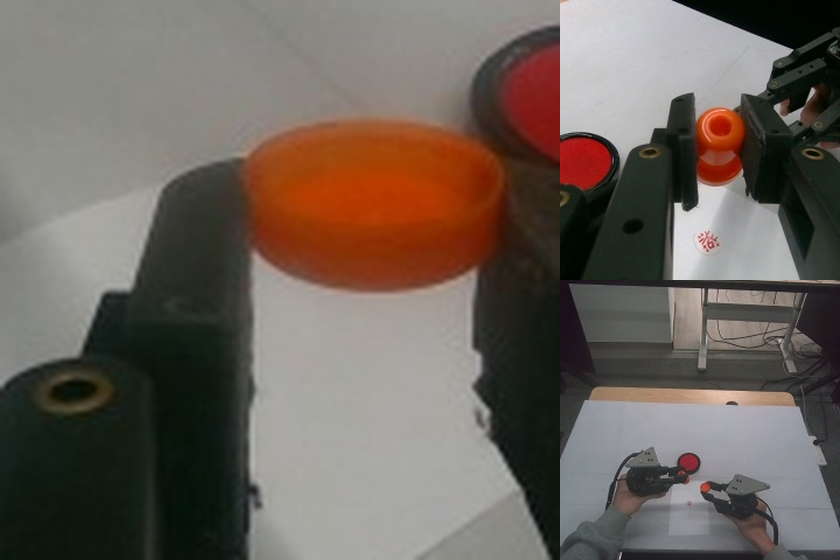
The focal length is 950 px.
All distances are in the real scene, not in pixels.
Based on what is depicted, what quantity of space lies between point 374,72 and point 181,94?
0.165 ft

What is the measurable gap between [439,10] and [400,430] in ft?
0.457

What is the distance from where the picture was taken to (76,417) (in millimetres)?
67

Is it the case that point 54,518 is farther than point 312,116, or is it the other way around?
point 312,116

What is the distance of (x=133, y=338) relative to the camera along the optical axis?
0.073 metres

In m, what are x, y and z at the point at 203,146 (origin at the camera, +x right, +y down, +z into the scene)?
(-0.018, -0.032, 0.225)

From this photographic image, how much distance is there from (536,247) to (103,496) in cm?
4.4

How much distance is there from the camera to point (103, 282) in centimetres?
19.5

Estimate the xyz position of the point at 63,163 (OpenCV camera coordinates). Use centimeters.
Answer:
(-5.0, -2.7, 21.9)

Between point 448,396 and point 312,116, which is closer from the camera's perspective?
point 448,396

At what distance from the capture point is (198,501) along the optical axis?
7.5 centimetres

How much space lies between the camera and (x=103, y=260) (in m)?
0.199

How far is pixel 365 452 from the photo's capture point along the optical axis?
16.9 centimetres

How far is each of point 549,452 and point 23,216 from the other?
152 millimetres

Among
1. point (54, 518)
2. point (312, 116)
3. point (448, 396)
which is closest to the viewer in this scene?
point (54, 518)

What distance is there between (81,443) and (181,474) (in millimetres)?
13

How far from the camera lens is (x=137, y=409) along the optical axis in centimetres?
6.8

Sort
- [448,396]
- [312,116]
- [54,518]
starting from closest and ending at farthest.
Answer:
[54,518] → [448,396] → [312,116]

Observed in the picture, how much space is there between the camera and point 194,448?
0.075 metres

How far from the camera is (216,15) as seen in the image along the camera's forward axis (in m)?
0.262

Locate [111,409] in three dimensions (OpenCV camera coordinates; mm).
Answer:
(-12, 9, 68)

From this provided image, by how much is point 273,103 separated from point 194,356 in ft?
0.558
